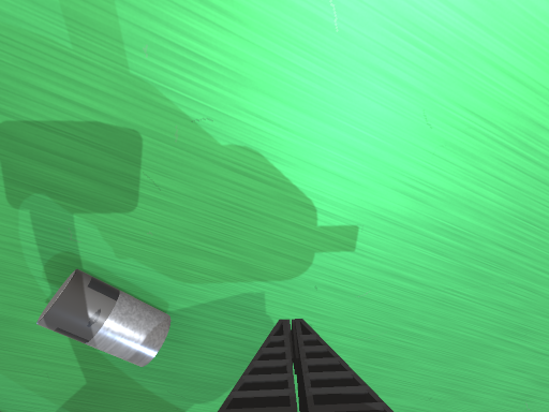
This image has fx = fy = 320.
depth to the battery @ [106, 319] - 13.8 centimetres
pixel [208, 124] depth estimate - 11.4 centimetres
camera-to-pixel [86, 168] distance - 12.2 centimetres
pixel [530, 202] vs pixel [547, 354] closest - Pixel [530, 202]
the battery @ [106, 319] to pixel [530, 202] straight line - 19.3 centimetres
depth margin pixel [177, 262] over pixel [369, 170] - 2.2 centimetres
